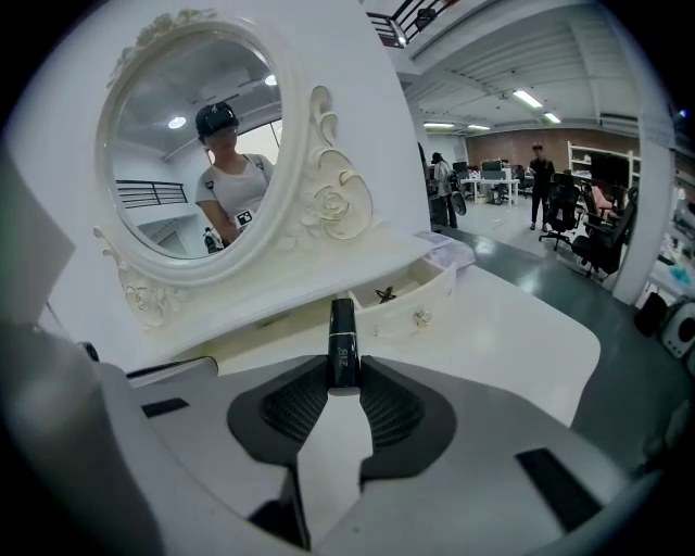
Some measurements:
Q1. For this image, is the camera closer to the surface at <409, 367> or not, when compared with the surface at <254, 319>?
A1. Yep.

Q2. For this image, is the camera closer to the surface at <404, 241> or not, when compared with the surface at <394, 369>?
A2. Nope.

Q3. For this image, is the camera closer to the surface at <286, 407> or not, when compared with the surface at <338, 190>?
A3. Yep.

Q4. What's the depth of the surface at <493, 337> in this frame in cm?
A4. 17.7

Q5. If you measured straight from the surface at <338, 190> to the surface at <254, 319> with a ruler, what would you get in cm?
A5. 27.2

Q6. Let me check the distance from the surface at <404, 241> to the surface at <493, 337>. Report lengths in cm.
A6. 21.7

